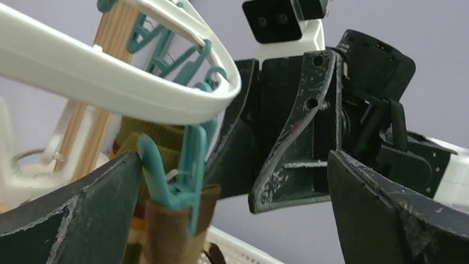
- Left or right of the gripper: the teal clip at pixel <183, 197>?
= left
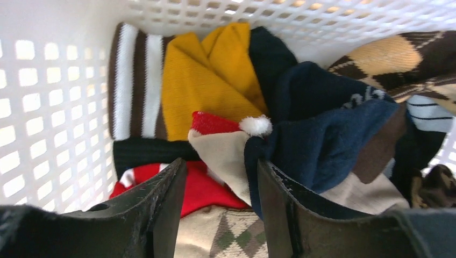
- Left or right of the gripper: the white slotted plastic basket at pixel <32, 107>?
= left
